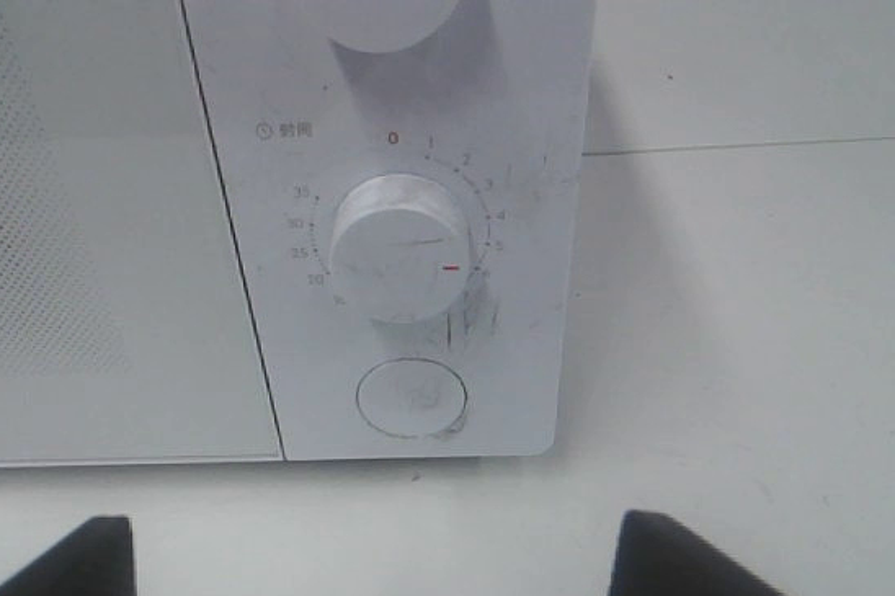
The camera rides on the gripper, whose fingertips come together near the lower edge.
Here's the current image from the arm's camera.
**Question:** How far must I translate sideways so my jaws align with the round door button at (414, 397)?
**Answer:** Right by 1.6 centimeters

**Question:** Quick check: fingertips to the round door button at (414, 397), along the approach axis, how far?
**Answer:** 13.7 centimeters

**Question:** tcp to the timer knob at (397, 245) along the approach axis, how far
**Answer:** 10.0 centimeters

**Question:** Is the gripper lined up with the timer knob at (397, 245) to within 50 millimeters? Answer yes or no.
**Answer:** Yes

